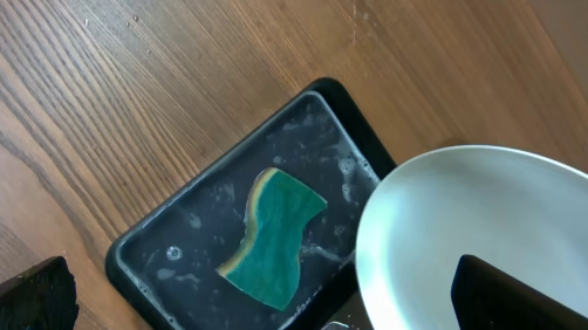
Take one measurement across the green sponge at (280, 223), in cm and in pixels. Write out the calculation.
Actual span ≈ 11.5 cm
Endpoints: (250, 295), (298, 182)
Apparent span = √((298 − 250)² + (295 − 182)²) = 123 px
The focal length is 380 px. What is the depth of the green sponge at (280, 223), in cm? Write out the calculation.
Distance = focal length × actual span ÷ apparent span = 380 × 11.5 ÷ 123 = 35.5 cm
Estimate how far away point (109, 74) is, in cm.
33.8
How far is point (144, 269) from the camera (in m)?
0.34
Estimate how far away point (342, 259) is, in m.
0.40
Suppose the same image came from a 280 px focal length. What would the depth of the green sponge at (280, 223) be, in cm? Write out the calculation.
Distance = focal length × actual span ÷ apparent span = 280 × 11.5 ÷ 123 = 26.2 cm
